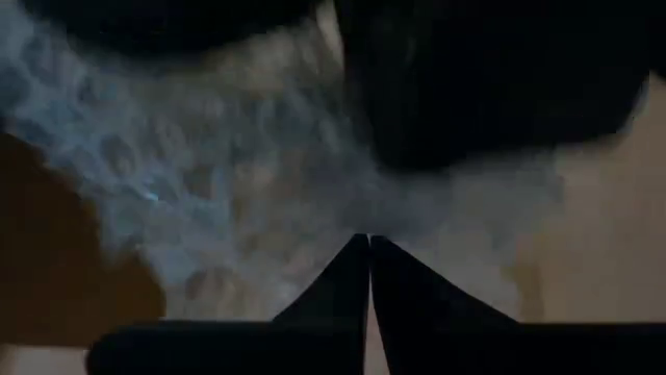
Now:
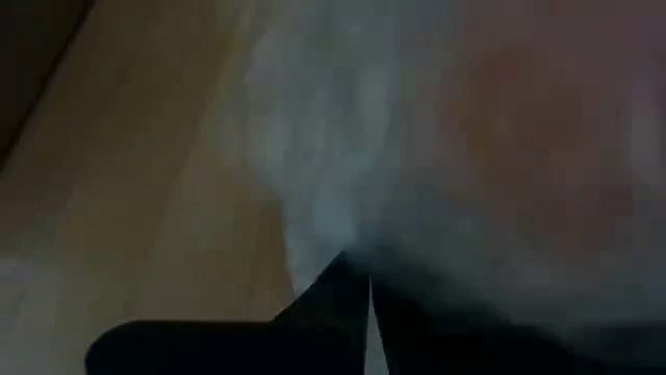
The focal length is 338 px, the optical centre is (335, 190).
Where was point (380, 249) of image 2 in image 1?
on the gripper
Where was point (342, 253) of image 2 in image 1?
on the gripper
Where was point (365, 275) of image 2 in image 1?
on the gripper
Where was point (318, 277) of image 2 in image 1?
on the gripper
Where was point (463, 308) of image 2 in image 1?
on the gripper
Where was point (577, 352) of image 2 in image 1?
on the gripper
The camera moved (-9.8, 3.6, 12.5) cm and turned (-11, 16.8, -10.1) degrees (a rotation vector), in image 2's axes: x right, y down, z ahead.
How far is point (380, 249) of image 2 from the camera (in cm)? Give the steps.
Match in image 1: it moves with the camera, so can't triangulate
Depth ≈ 9.5 cm
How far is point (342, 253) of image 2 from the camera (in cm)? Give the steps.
Match in image 1: it moves with the camera, so can't triangulate
Depth ≈ 8.9 cm
